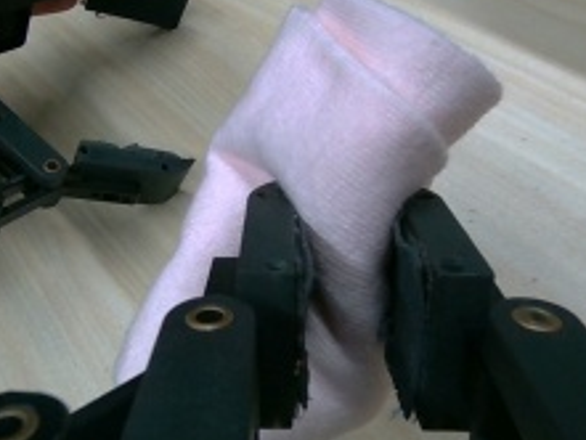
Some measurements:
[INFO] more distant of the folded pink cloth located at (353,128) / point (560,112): point (560,112)
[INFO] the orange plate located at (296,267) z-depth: not in this picture
